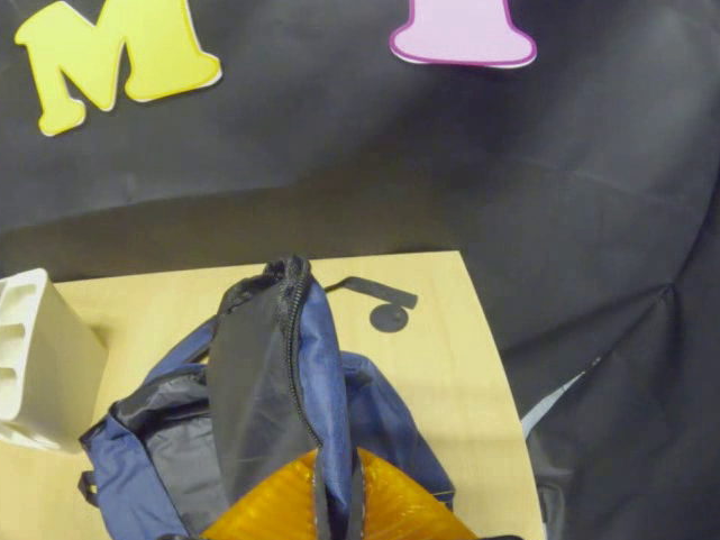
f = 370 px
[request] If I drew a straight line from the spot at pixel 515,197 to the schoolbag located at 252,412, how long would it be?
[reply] 52.3 centimeters.
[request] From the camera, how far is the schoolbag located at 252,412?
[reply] 14.9 centimeters.
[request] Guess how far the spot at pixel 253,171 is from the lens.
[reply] 49.7 centimeters.
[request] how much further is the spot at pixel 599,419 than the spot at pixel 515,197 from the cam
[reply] 17.3 centimeters.
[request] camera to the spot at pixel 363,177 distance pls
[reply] 51.8 centimeters.
